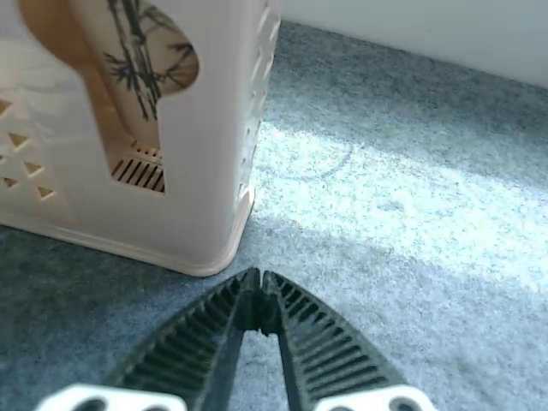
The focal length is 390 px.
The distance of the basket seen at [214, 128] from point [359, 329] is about 122mm.
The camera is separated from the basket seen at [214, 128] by 120mm.
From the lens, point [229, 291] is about 112mm away.
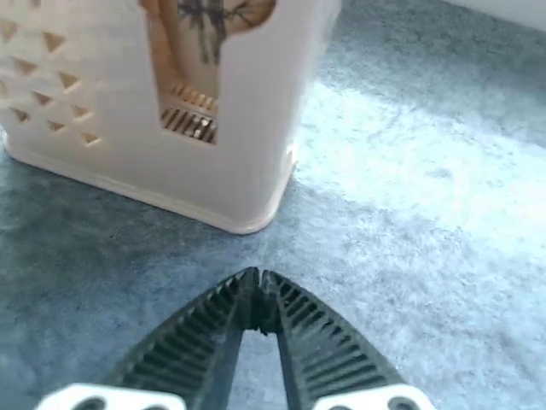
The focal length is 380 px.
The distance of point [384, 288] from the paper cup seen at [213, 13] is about 138mm.
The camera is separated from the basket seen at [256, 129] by 129mm.
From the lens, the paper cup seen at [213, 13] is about 102mm away.
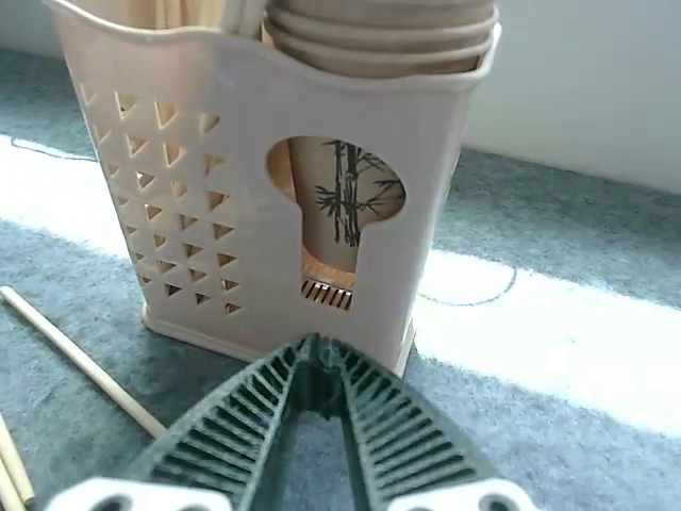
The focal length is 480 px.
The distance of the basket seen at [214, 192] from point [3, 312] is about 157mm.
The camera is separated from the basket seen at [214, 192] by 179mm.
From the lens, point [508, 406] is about 236mm away.
